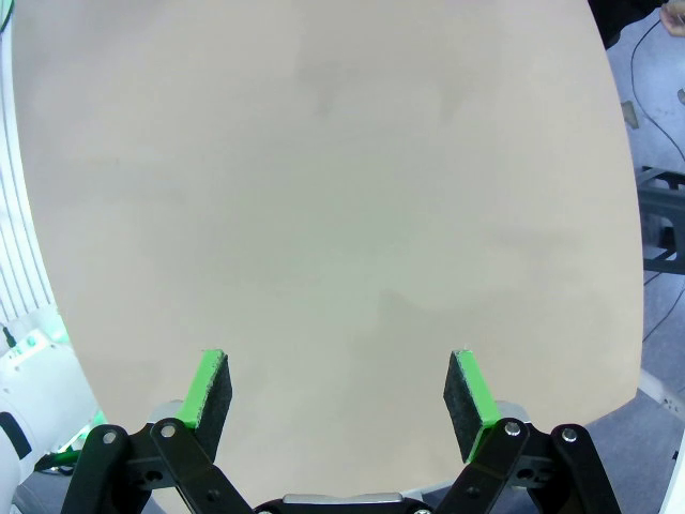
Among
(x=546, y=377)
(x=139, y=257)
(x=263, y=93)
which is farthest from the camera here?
(x=546, y=377)

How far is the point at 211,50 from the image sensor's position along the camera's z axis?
27.5 centimetres

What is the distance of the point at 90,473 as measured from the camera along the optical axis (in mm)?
67

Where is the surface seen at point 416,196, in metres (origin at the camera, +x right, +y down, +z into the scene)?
(0.059, -0.055, 0.307)

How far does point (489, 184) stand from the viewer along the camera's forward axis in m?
0.307

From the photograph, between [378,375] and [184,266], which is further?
[378,375]

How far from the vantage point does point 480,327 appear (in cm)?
33.2

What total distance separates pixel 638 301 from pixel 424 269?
25.9 cm

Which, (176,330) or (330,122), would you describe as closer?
(330,122)

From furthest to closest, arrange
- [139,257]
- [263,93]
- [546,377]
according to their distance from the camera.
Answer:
[546,377]
[139,257]
[263,93]

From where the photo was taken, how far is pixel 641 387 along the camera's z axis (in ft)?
2.112

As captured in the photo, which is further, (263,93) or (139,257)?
(139,257)

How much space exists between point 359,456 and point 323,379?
9.8 cm

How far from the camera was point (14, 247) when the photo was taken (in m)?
0.432

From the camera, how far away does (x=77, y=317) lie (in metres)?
0.315

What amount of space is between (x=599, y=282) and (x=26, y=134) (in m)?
0.600

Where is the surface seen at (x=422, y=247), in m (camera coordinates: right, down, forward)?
(0.065, -0.014, 0.315)

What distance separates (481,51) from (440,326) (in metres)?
0.244

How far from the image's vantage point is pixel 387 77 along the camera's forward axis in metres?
0.286

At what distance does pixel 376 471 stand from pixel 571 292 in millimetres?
267

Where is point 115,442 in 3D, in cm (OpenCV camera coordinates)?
(-5.8, 4.5, 7.9)

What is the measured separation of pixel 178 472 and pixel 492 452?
0.073 metres

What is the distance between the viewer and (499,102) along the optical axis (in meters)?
0.293
